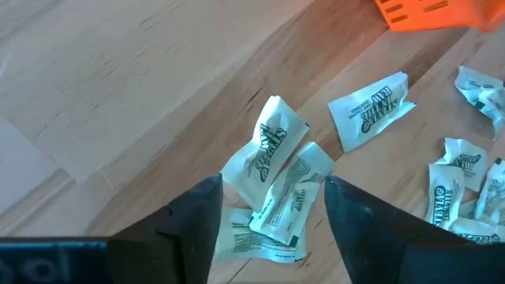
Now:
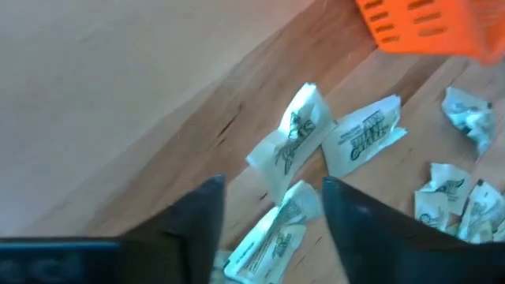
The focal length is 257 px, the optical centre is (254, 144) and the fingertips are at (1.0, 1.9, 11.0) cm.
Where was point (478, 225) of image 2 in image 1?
[497, 202]
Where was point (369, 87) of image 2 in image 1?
[381, 64]
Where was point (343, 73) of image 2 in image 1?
[356, 52]
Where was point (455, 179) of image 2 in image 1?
[471, 154]
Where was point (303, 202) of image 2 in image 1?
[312, 160]
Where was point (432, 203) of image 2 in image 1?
[446, 175]
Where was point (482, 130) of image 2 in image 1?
[496, 106]
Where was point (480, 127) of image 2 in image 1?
[494, 103]
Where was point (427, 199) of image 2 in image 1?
[441, 172]
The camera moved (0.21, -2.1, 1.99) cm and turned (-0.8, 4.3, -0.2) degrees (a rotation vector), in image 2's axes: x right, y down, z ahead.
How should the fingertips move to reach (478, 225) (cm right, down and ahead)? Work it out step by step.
Same point in image 1: (497, 202)
Lens distortion: small
Without the rotation = (497, 202) rotated by (0.8, -4.3, 0.2) degrees = (462, 195)
Parallax in y = 195 - 225 = -30 px
Pixels from centre = 195 - 144 = 51 px
Depth = (focal length * move down - pixels from centre * move ahead) / parallax = (257 * (-2.1) - 51 * 1.99) / (-30) = (-539.7 - 101.49) / (-30) = -641.19 / (-30) = 21.4 cm
Right of the camera ≈ 19.0 cm
Down from the camera ≈ 6.8 cm
From the fingertips = (right, down, depth) - fingertips = (19.0, 6.8, 21.4) - (1.0, 1.9, 11.0) = (18.0, 4.9, 10.4) cm
Would closing now pinch that exact spot? no
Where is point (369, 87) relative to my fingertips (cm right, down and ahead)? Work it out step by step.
Same point in image 1: (381, 64)
Lens distortion: small
Without the rotation = (381, 64) rotated by (0.8, -4.3, 0.2) degrees = (359, 63)
Parallax in y = 63 - 87 = -24 px
Pixels from centre = 63 - 144 = -81 px
Depth = (focal length * move down - pixels from centre * move ahead) / parallax = (257 * (-2.1) - (-81) * 1.99) / (-24) = (-539.7 - (-161.19)) / (-24) = -378.51 / (-24) = 15.8 cm
Right of the camera ≈ 7.2 cm
Down from the camera ≈ -3.6 cm
From the fingertips = (right, down, depth) - fingertips = (7.2, -3.6, 15.8) - (1.0, 1.9, 11.0) = (6.2, -5.5, 4.8) cm
Would closing now pinch that exact spot? no
